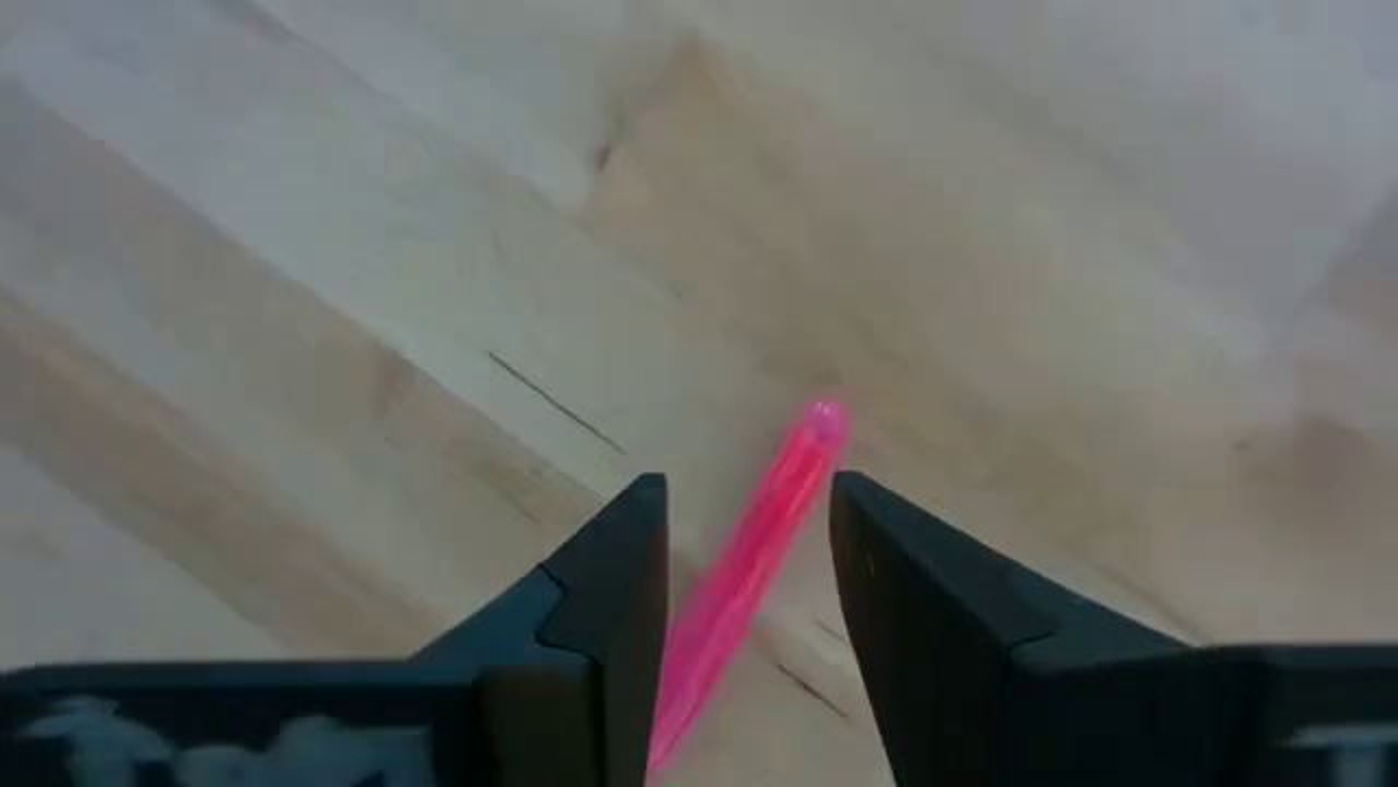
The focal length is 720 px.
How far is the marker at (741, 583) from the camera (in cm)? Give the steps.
Actual span ≈ 1.2 cm
Edge pixels: (711, 566), (762, 596)
Span in pixels = √((762 - 711)² + (596 - 566)²) = 59 px
Distance = focal length · actual span / span in pixels = 720 · 1.2 / 59 = 14.6 cm
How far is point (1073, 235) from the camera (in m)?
0.132
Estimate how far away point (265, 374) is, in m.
0.166
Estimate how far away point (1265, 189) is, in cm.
12.5
